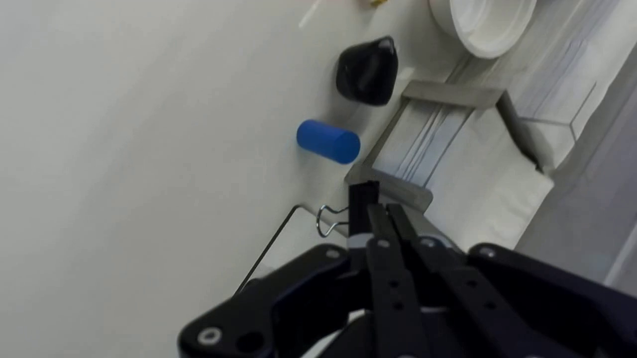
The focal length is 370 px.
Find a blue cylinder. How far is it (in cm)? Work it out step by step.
Location: (332, 142)
Edge pixels: (323, 156), (333, 126)
Size in the image = sqrt((333 - 323)^2 + (156 - 126)^2) = 32 px
Real size: about 2.7 cm
Distance from the camera = focal length * real size / size in the image = 370 * 2.7 / 32 = 31.2 cm
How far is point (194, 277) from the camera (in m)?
0.332
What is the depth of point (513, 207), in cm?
40.2
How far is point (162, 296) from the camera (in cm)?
32.0
